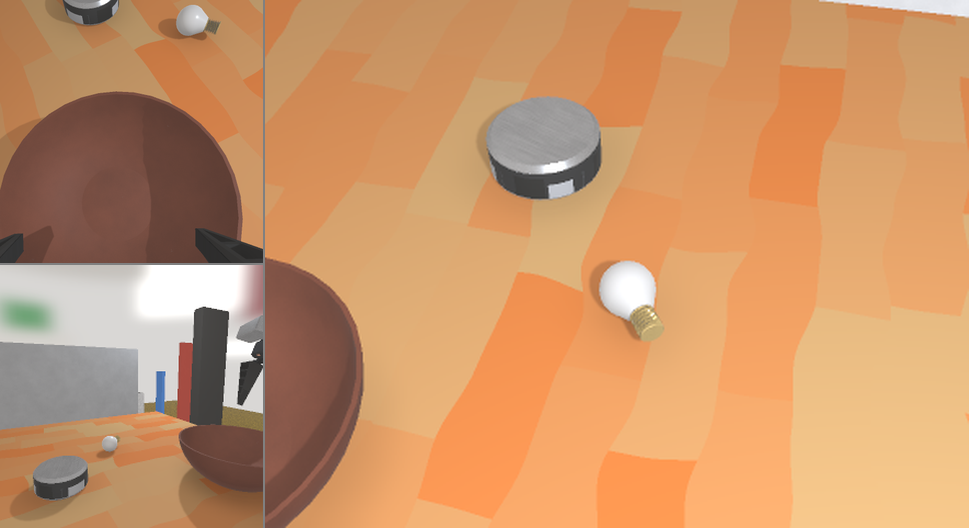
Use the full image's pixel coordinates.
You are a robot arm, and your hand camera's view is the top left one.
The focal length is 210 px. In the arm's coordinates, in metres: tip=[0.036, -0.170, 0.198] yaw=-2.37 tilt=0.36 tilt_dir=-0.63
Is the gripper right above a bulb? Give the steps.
Bulb: at (195, 21)
Going straight down, the gripper lands at: (116, 229)
Gap right in the image ~ 0.112 m
Gap up in the image ~ 0.250 m
Image right, in the arm's axes = (cos(yaw), sin(yaw)) = (cos(-2.37), sin(-2.37)) = (-0.717, -0.697)
Image up, in the arm's axes = (-sin(yaw), cos(yaw)) = (0.697, -0.717)
Move = gap right * image right + gap up * image up = 0.112 * (-0.717, -0.697) + 0.250 * (0.697, -0.717) = (0.094, -0.257) m
Target = tip + move = (0.036, -0.170) + (0.094, -0.257) = (0.130, -0.427) m
Length of the move = sqrt(0.094**2 + (-0.257)**2) = 0.274 m
Lined up (within 0.02 m)? 0.274 >= 0.02, so no
